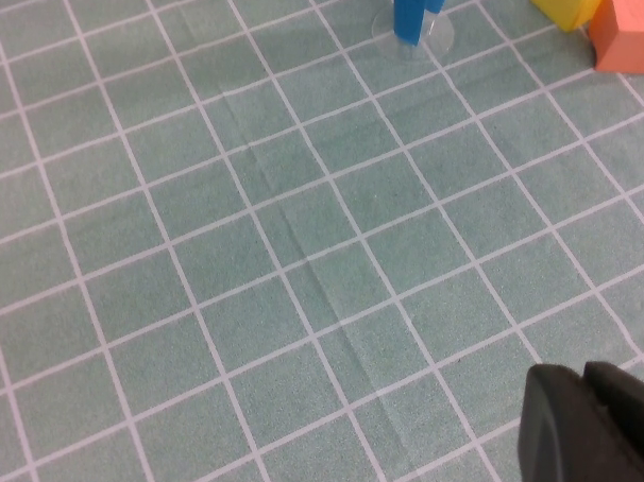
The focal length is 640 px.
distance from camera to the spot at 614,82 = 43.6 centimetres
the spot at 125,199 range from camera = 39.3 centimetres
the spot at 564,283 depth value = 36.5 centimetres
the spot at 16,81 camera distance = 43.8 centimetres
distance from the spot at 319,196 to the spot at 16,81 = 22.1 centimetres
